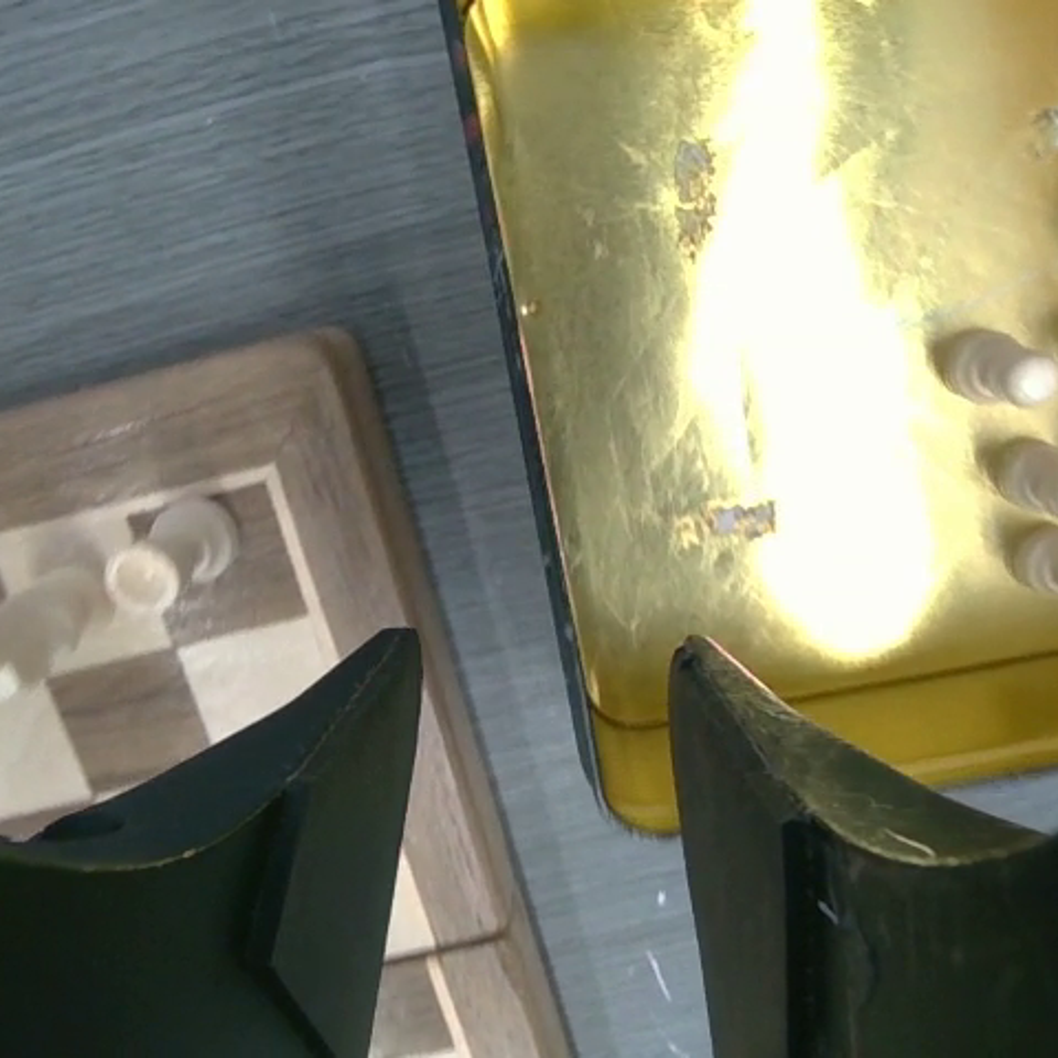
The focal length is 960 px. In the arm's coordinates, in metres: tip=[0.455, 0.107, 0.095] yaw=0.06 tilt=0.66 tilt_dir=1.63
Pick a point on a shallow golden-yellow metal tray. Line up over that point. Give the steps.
Shallow golden-yellow metal tray: at (792, 186)
Going straight down, the gripper lands at: (540, 598)
Gap right in the image: about 0.053 m
Gap up in the image: about 0.080 m
Image right, in the arm's axes = (cos(yaw), sin(yaw)) = (cos(0.06), sin(0.06)) = (0.998, 0.060)
Image up, in the arm's axes = (-sin(yaw), cos(yaw)) = (-0.060, 0.998)
Move = gap right * image right + gap up * image up = 0.053 * (0.998, 0.060) + 0.080 * (-0.060, 0.998) = (0.048, 0.083) m
Goal = tip + move = (0.455, 0.107) + (0.048, 0.083) = (0.503, 0.190) m
Length of the move = sqrt(0.048^2 + 0.083^2) = 0.096 m
Lined up already (within 0.02 m)? 0.096 >= 0.02, so no
